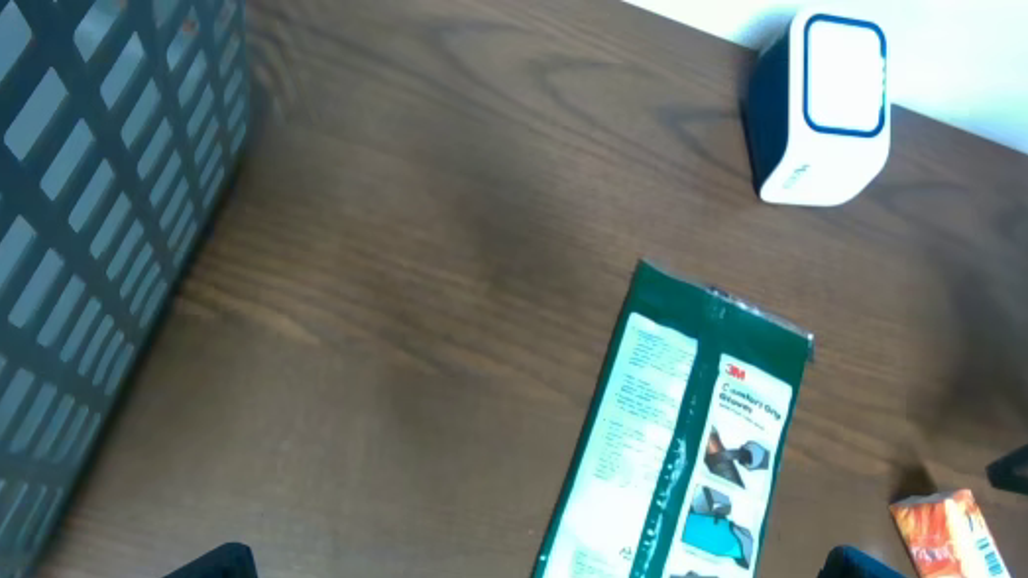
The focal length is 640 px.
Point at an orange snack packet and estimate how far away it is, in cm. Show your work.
Position in the image: (942, 523)
Edges: (919, 570), (991, 539)
Size in the image = √((991 - 919)² + (570 - 539)²) = 78 px
Physical size ≈ 4.8 cm
Depth = focal length × physical size / size in the image = 640 × 4.8 / 78 = 39.4 cm
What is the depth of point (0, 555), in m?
0.275
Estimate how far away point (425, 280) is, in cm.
41.7
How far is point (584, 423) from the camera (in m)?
0.415
